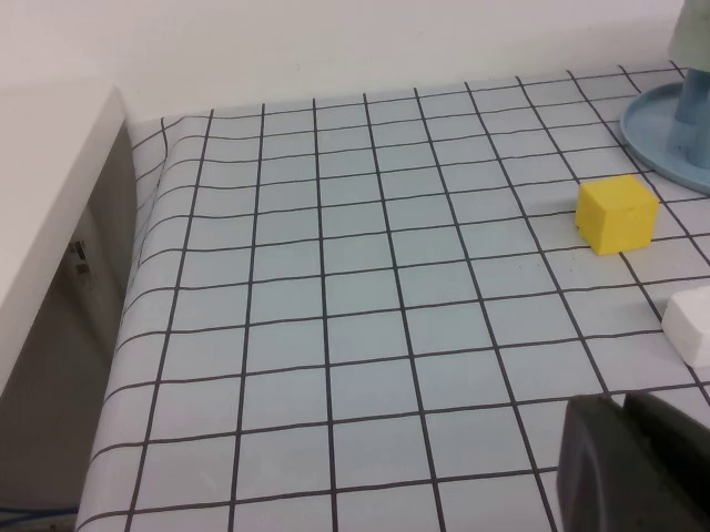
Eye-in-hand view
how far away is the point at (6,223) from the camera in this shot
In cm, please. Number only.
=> 49.4
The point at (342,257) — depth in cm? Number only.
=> 50.3
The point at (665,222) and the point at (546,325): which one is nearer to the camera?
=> point at (546,325)
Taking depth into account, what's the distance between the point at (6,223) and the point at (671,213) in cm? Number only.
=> 49.8
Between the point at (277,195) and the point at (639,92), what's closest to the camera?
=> point at (277,195)
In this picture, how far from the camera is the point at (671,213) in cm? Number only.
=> 52.4
